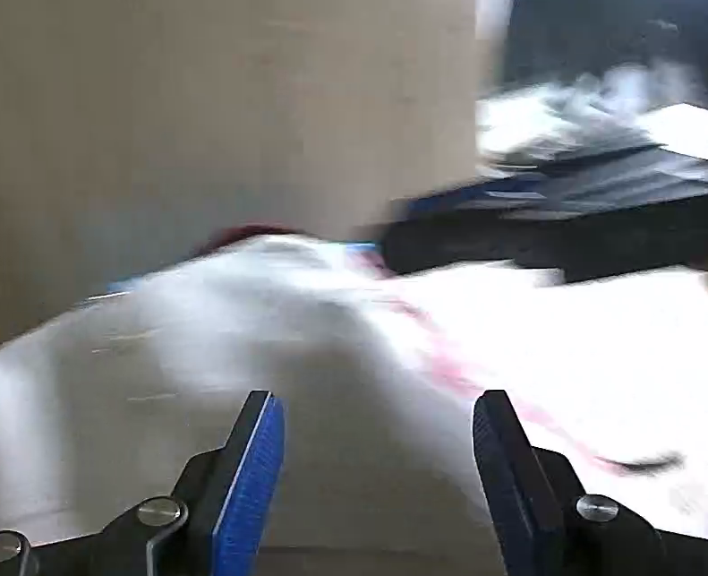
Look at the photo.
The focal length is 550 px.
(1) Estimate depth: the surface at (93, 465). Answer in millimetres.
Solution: 148
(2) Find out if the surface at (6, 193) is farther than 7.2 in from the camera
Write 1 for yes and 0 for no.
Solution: 1
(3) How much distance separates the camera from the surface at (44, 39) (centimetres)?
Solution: 23.9
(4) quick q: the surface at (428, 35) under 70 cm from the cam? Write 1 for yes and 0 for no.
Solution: 1
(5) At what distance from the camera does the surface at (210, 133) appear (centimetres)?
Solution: 32.5
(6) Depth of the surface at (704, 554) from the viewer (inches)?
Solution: 2.5
